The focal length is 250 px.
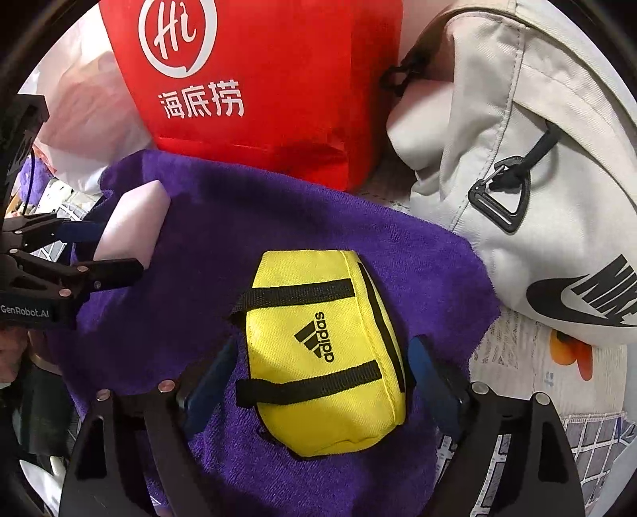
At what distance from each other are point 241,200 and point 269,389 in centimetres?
13.2

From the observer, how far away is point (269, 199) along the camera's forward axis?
0.524 ft

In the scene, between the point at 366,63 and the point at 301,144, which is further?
the point at 301,144

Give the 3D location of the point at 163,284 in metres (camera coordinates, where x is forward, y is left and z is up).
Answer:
(0.153, 0.119, -0.010)

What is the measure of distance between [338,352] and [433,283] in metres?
0.062

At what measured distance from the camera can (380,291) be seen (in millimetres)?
140

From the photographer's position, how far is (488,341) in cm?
13.4

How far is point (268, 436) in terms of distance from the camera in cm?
11.0

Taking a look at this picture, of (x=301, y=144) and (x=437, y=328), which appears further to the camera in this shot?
(x=301, y=144)

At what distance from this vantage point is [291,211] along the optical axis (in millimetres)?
157

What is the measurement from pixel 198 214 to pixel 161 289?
69mm

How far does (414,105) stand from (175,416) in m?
0.189

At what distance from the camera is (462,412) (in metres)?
0.061

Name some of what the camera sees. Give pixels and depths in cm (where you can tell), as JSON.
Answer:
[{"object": "towel", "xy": [278, 222], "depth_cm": 16.5}, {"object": "grey Nike bag", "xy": [537, 179]}, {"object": "sponge", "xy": [135, 222], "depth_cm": 14.4}]

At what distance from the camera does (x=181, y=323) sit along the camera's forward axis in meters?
0.140

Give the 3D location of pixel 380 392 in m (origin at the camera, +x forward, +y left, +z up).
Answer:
(0.099, -0.026, -0.055)

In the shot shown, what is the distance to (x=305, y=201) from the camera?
149 millimetres

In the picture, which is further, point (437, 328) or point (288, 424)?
point (437, 328)
